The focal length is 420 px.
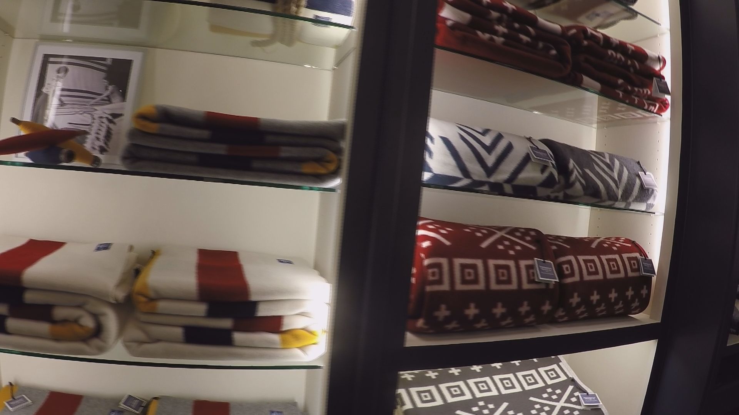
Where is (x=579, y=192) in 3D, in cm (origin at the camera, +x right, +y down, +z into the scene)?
(53, -4, 107)

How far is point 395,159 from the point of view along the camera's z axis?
0.73 m

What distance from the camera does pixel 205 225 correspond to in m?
1.03

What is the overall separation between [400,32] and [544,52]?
1.58 feet

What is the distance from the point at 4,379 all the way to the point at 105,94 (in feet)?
2.39

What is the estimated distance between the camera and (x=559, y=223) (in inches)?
54.4

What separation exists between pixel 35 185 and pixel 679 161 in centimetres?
163

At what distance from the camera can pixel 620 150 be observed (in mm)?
1390

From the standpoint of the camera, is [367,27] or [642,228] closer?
[367,27]

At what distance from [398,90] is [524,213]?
0.77 m

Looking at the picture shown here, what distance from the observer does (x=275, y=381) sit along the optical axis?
107cm

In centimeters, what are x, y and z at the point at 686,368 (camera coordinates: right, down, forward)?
(85, 43, 112)

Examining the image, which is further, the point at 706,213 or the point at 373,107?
the point at 706,213

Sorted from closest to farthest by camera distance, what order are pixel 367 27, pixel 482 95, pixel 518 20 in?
1. pixel 367 27
2. pixel 518 20
3. pixel 482 95

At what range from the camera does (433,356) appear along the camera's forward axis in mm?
813

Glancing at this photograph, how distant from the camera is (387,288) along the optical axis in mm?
742

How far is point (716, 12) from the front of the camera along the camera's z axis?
43.6 inches

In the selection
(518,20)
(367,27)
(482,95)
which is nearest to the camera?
(367,27)

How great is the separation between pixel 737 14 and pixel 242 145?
4.17ft

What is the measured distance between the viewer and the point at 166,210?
1.02m

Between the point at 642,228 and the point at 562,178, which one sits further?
the point at 642,228

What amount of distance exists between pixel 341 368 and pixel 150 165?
1.68 feet

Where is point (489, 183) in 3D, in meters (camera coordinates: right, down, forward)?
(0.27, -0.05, 0.96)
